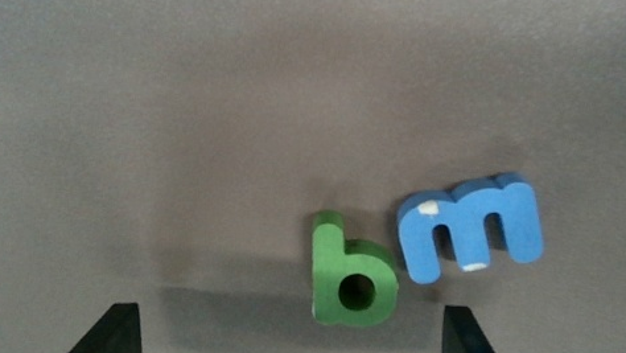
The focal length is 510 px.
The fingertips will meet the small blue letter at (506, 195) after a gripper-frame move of 5.7 centimetres right, 5.1 centimetres up and 2.9 centimetres back.
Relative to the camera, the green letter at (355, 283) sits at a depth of 14.7 centimetres.
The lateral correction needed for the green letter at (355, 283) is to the right.
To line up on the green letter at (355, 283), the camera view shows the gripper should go up.
